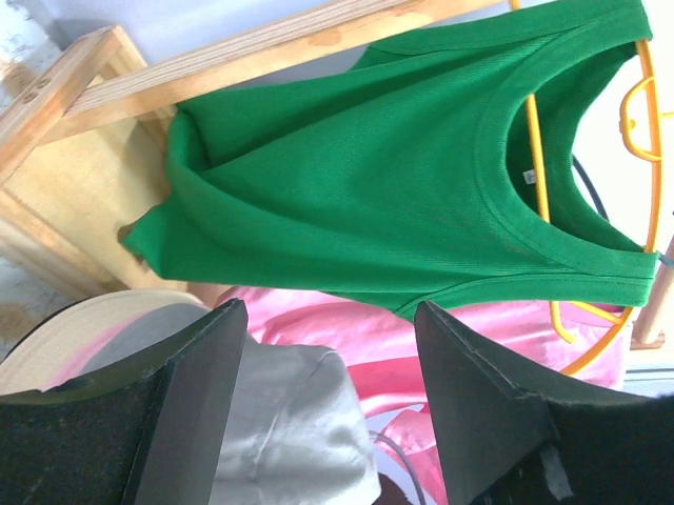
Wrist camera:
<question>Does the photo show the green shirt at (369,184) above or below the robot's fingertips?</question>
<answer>Above.</answer>
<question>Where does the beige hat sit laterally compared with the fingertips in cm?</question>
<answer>Left: 17.7 centimeters.</answer>
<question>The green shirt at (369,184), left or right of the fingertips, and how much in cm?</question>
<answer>Right: 3.1 centimeters.</answer>
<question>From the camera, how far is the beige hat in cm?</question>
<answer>Approximately 25.8 centimeters.</answer>
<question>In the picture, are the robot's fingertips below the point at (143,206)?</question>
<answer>Yes.</answer>
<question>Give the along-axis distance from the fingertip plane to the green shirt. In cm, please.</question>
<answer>Approximately 20.7 centimeters.</answer>
